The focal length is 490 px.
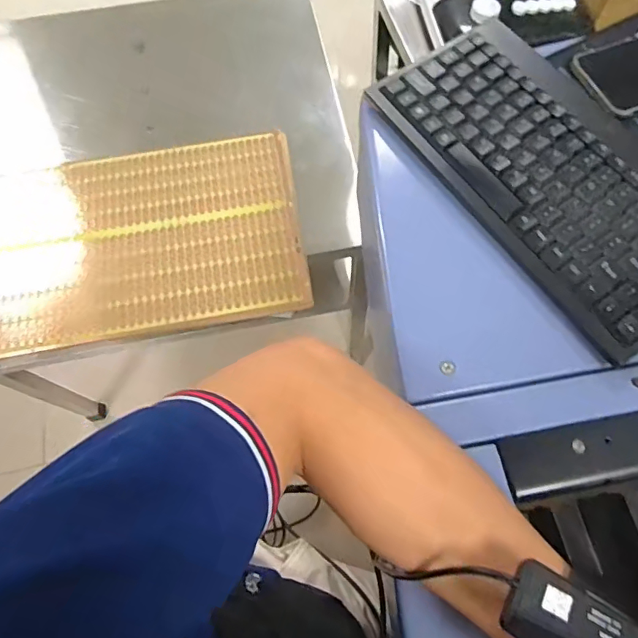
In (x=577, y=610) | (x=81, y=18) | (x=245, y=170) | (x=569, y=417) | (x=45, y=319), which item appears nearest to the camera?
(x=577, y=610)

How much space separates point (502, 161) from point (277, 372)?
0.248 meters

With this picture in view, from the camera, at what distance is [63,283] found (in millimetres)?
693

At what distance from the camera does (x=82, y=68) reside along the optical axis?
888 millimetres

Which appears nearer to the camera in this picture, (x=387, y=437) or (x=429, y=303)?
(x=387, y=437)

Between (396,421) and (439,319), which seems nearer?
(396,421)

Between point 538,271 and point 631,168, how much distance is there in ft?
0.385

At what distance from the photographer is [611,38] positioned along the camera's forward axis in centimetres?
43.5

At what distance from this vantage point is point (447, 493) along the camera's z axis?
26.3 cm

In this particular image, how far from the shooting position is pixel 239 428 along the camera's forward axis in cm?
24.0

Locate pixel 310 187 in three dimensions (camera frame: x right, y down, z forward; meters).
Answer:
(-0.012, -0.221, 0.810)

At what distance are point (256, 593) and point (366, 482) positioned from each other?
0.719ft

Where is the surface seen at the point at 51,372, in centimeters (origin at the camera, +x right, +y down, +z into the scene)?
(-46.2, 9.1, 87.9)

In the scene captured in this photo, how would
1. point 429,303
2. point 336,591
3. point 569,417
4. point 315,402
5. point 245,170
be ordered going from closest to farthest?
point 315,402 → point 569,417 → point 429,303 → point 336,591 → point 245,170

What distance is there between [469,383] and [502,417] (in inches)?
1.17

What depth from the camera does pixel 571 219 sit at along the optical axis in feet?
1.155

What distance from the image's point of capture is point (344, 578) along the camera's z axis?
512 mm

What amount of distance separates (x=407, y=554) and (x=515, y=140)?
311 millimetres

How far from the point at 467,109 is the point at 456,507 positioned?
0.308m

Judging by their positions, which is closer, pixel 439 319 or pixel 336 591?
pixel 439 319

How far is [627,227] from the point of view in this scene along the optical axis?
1.132ft

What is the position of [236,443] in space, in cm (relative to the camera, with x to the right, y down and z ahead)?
(-3.7, 5.7, 23.3)

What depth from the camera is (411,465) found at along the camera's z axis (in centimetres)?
26.9
